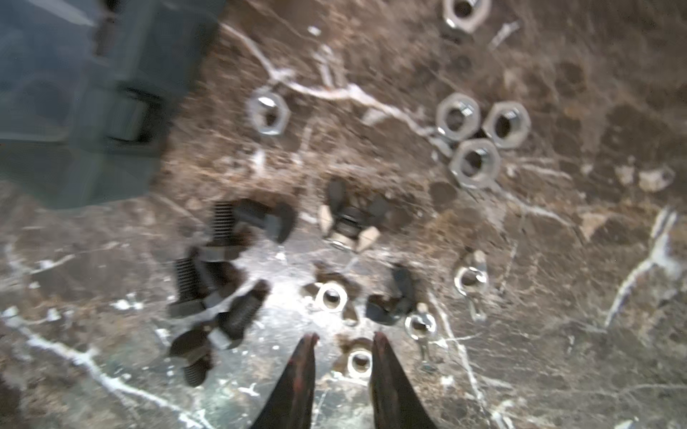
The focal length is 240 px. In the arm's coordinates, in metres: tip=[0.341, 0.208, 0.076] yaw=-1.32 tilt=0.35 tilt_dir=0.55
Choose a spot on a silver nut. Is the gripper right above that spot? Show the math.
Silver nut: pixel (506, 126)
Going straight down, the gripper lands at: (354, 282)
Error right in the image ~ 0.083 m
Error up in the image ~ 0.089 m
Image right, in the arm's axes = (cos(yaw), sin(yaw)) = (cos(-1.32), sin(-1.32)) = (0.248, -0.969)
Image up, in the arm's axes = (-sin(yaw), cos(yaw)) = (0.969, 0.248)
Move = error right * image right + error up * image up = 0.083 * (0.248, -0.969) + 0.089 * (0.969, 0.248) = (0.107, -0.058) m
Target = tip + move = (0.341, 0.208) + (0.107, -0.058) = (0.448, 0.150) m
Distance to move = sqrt(0.107**2 + (-0.058)**2) = 0.122 m
Lined up (within 0.02 m)? 0.122 >= 0.02, so no
